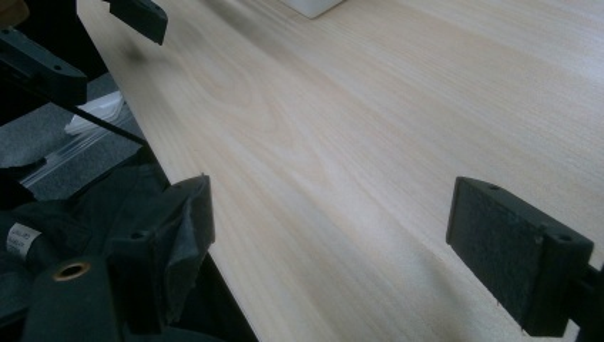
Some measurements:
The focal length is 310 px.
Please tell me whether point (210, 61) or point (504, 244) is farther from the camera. Point (210, 61).
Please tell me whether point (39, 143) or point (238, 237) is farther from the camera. Point (39, 143).
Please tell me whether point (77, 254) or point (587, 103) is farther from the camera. Point (77, 254).
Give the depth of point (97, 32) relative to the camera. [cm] 29.2 centimetres.
